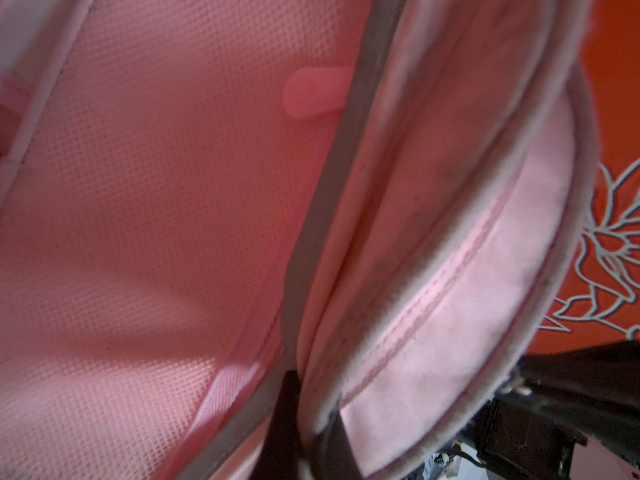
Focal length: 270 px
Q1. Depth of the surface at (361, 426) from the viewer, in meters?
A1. around 0.090 m

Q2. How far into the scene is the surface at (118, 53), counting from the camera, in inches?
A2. around 3.2 in

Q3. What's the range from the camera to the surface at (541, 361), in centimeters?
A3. around 10.1 cm

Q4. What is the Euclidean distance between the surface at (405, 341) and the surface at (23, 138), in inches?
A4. around 5.4 in

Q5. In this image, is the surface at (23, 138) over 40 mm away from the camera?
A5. yes

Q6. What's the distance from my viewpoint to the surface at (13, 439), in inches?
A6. around 3.5 in

